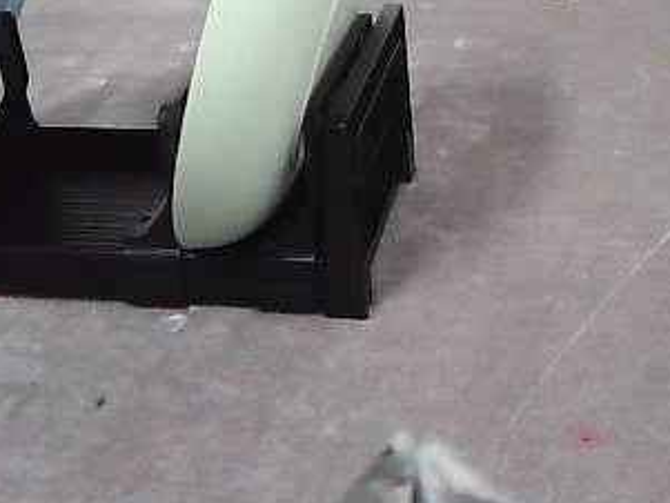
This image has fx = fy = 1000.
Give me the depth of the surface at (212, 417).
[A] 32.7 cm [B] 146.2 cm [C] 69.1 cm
A
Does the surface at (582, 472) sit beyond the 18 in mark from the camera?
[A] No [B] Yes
A
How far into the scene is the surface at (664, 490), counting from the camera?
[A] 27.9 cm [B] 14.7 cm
A
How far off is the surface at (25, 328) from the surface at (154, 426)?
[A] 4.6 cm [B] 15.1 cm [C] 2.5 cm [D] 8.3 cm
D
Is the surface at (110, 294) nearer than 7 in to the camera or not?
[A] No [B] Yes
A
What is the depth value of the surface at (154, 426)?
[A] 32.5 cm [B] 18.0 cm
A
